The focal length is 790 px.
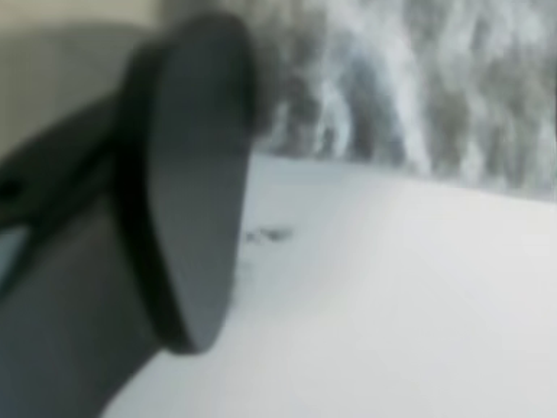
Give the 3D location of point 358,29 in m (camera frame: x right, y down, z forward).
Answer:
(0.009, -0.021, 0.090)

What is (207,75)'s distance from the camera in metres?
0.08

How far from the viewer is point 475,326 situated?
0.326 feet

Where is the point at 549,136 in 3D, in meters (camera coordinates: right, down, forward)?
(0.035, -0.009, 0.098)

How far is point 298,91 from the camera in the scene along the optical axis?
8.8 centimetres

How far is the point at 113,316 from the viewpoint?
0.259ft

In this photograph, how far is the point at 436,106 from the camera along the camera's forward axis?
3.70 inches

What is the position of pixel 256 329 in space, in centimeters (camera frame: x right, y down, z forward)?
(-0.2, 1.3, 9.2)

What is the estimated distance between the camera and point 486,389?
3.96 inches

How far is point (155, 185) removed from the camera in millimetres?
71

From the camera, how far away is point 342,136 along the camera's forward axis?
9.0 centimetres

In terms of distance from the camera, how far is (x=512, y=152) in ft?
0.32
